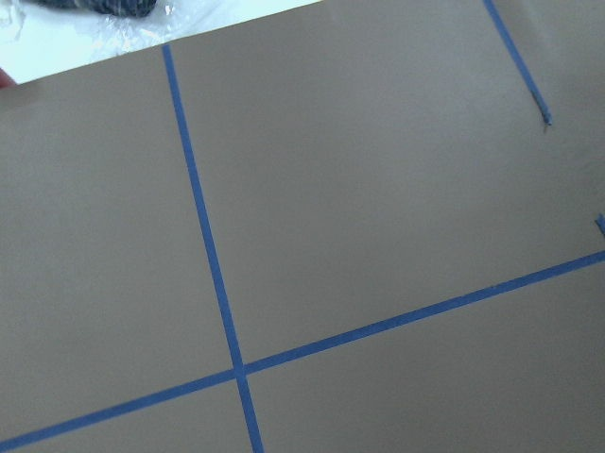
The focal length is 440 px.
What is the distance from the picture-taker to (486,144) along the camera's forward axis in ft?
1.641

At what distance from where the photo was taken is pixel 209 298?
1.494ft

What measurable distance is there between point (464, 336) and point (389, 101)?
27.8cm

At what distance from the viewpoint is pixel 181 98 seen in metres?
0.533

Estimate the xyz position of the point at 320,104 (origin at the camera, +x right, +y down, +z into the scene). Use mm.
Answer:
(21, -149, 524)

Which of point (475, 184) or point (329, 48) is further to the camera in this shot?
point (329, 48)

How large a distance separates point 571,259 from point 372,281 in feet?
0.682

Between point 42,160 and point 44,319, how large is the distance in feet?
0.614

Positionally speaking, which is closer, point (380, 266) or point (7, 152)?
point (380, 266)

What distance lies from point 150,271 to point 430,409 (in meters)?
0.313

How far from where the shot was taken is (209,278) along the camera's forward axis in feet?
1.515

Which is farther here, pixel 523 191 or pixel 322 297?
pixel 523 191

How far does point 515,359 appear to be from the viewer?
1.403ft

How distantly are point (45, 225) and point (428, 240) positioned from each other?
42.0 centimetres

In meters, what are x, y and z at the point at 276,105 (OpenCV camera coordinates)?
(-0.032, -0.148, 0.526)

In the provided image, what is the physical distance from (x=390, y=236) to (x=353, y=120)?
14.8cm

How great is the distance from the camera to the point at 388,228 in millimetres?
473

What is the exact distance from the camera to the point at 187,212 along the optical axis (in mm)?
487

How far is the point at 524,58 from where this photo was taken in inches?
21.01

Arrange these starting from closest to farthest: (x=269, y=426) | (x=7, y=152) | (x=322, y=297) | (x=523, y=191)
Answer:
(x=269, y=426) < (x=322, y=297) < (x=523, y=191) < (x=7, y=152)

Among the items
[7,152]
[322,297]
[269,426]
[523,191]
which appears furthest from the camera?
[7,152]

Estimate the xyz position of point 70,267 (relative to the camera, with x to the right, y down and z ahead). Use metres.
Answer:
(-0.249, 0.041, 0.471)

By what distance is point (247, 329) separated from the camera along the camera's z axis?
44.4 centimetres
